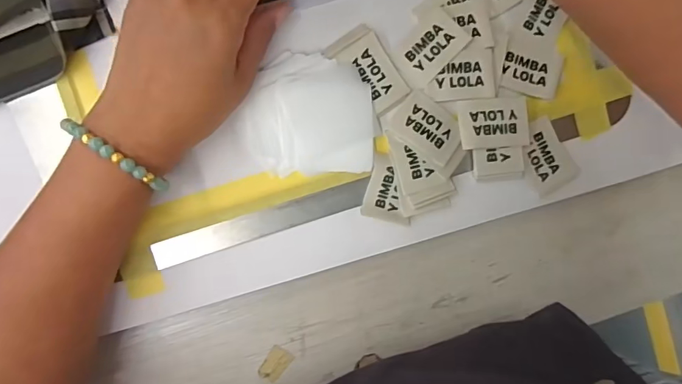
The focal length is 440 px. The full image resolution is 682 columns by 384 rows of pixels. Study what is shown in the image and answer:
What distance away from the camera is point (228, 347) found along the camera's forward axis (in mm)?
320

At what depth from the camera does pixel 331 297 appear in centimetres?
32.7

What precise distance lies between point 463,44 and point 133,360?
321 millimetres

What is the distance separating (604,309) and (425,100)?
216 millimetres

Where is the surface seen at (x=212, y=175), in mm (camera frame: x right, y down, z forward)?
(-87, -11, 296)

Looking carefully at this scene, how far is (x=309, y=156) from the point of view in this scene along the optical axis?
0.981ft

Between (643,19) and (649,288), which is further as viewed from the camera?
(649,288)

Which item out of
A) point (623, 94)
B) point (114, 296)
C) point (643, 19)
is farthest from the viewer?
point (623, 94)

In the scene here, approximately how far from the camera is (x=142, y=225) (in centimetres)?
28.4

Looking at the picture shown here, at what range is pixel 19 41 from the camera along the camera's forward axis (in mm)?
284

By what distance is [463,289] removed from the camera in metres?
0.332

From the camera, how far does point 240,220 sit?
0.981 ft

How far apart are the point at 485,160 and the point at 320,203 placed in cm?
11.8

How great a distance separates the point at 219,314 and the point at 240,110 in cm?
14.8

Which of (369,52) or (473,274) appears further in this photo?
(473,274)

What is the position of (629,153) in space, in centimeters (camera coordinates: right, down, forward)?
(21.5, -2.8, 32.6)

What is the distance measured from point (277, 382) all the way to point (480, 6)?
0.305m

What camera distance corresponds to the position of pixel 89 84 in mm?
290

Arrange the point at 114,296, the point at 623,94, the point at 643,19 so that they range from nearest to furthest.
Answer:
the point at 643,19 → the point at 114,296 → the point at 623,94

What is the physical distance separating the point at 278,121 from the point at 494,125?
147mm

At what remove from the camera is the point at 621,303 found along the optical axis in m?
0.341

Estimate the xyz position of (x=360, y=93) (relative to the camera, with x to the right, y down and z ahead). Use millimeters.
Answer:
(13, -67, 298)

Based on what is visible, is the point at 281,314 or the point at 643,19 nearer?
the point at 643,19
